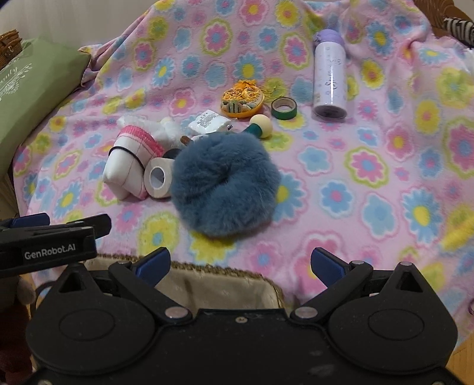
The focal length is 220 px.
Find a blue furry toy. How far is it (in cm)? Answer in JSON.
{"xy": [226, 179], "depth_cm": 20.8}
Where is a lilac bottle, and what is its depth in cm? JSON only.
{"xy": [329, 91], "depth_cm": 32.4}
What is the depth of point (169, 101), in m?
0.43
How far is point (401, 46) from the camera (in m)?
0.25
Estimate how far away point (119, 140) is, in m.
0.23
